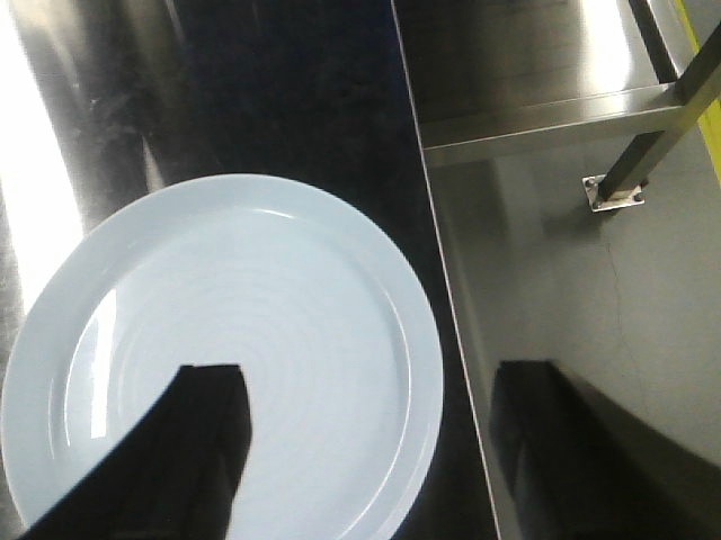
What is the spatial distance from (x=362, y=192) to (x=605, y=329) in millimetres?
891

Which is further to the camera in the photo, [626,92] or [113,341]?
[626,92]

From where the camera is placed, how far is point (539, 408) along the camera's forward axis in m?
0.10

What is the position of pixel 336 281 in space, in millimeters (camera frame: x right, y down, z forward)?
(-11, 14, 256)

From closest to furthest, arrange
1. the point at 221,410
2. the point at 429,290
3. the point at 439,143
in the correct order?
1. the point at 221,410
2. the point at 429,290
3. the point at 439,143

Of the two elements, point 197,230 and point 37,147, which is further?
point 37,147

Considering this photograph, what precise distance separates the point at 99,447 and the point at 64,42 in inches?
9.38

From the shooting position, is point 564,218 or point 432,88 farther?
point 564,218

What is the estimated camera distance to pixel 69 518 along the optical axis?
0.240 feet

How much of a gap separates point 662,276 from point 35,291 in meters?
1.06

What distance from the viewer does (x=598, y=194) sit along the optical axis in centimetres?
110.6

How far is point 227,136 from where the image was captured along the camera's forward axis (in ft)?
0.98

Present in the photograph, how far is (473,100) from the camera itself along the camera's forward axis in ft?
2.63

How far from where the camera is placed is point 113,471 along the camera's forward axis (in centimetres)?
8.1

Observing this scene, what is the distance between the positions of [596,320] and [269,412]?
92.6cm

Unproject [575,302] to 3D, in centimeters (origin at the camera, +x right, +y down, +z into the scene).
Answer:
(39.9, 9.4, 105.4)

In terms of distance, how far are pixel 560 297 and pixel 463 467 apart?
89.4cm

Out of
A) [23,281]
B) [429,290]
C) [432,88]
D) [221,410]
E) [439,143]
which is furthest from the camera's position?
[432,88]

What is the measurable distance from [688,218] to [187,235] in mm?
1086

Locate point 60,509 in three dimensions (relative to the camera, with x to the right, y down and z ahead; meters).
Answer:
(-0.040, 0.034, 0.075)

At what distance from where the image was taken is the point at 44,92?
324 millimetres

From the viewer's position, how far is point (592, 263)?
1.08 metres

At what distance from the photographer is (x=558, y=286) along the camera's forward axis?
1070 mm
